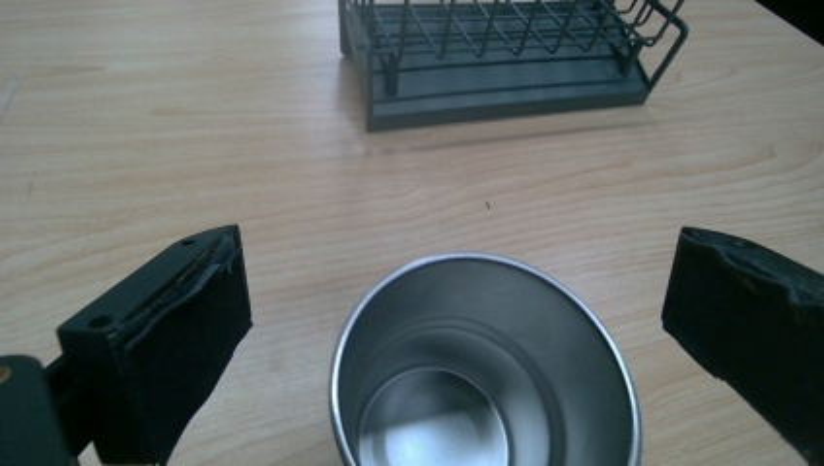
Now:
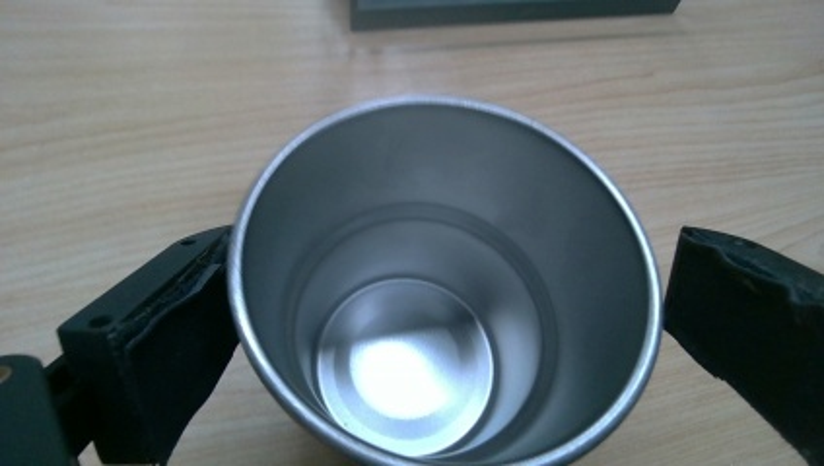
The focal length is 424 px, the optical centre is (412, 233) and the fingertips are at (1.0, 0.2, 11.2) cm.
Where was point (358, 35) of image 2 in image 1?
[373, 136]
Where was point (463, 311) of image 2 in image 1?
[479, 395]
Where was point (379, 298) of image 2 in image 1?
[409, 385]
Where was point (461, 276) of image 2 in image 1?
[476, 365]
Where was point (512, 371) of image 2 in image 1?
[525, 452]
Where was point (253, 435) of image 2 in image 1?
out of view
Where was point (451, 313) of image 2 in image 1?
[469, 398]
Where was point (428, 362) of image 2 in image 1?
[451, 443]
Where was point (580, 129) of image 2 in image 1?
[570, 218]
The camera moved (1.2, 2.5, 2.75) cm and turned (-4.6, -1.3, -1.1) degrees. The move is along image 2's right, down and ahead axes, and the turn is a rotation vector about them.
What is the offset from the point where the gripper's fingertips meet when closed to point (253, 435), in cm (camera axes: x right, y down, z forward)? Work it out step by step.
Same point in image 1: out of view, so can't triangulate
Depth by eye ≈ 13.3 cm
Right of the camera = (x - centre x) × depth / focal length = (253 - 412) × 13.3 / 424 = -5.0 cm
Down from the camera = (y - centre y) × depth / focal length = (435 - 233) × 13.3 / 424 = 6.3 cm
From the fingertips = (right, down, depth) - fingertips = (-5.0, 6.3, 13.3) - (1.0, 0.2, 11.2) = (-6.0, 6.1, 2.1) cm
Between the fingers? no
